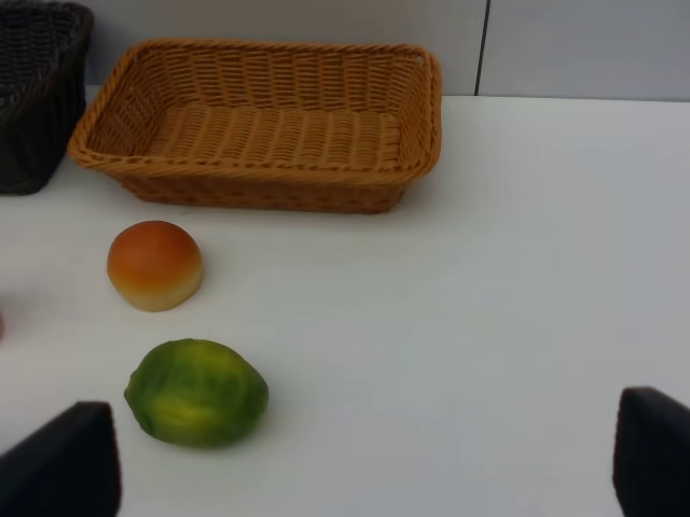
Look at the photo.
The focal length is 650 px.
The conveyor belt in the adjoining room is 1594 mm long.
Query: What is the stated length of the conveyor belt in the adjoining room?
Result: The stated length of the conveyor belt is 1594 mm.
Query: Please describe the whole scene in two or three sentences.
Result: A brown woven basket, which appears empty, rests on a white surface, with part of a black container visible to its left. In front of the basket are a round bun with a browned top and a green, rounded object resembling a fruit or vegetable. Dark gripper parts appear at the lower left and right edges, and a small part of a pinkish object is visible at the left edge.
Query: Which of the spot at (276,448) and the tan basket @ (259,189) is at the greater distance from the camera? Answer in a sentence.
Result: The tan basket @ (259,189), it's more distant.
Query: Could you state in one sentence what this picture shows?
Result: The picture shows a bun and a green, fruit-like object on a white surface in front of a brown woven basket, with dark gripper parts at the lower edges.
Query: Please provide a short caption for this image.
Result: A bun and a green fruit-like item lie before a woven basket.
